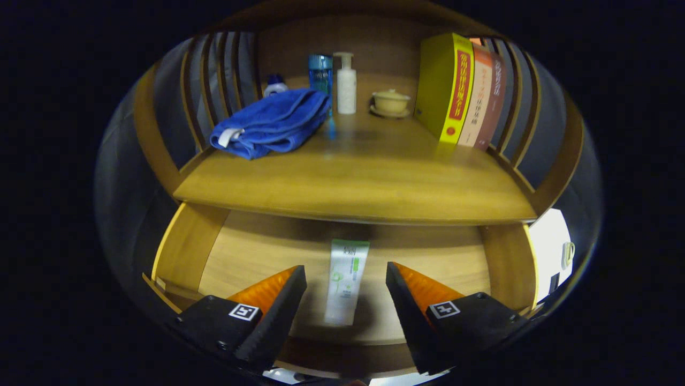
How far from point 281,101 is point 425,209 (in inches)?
10.16

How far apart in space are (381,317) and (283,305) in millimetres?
163

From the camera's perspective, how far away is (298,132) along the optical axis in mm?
213

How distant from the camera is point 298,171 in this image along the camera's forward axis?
193 millimetres

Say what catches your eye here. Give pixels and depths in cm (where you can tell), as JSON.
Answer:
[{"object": "blue bottle", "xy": [320, 75], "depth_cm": 27.0}, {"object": "white pump bottle", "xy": [345, 83], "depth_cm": 29.8}, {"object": "countertop", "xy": [353, 182], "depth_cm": 17.8}, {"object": "folded blue towel", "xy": [273, 123], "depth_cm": 20.0}, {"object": "wooden drawer", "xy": [187, 252]}, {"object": "saucer", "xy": [389, 114], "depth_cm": 32.2}]

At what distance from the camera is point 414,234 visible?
0.908 feet

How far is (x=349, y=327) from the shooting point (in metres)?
0.167

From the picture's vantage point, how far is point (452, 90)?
191 millimetres

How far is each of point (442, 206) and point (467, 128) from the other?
0.221 m

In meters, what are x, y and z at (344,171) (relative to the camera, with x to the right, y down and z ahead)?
(-0.003, -0.036, 0.192)

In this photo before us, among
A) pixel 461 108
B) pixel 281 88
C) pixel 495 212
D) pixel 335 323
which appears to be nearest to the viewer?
pixel 495 212

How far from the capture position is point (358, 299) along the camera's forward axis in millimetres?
199

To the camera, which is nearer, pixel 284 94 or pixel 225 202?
pixel 225 202

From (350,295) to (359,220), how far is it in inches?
5.45

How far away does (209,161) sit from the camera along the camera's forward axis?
8.80 inches

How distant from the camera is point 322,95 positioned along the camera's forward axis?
0.241 meters

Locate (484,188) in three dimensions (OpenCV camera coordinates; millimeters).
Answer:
(175, -17, 175)

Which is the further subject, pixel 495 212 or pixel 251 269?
pixel 251 269
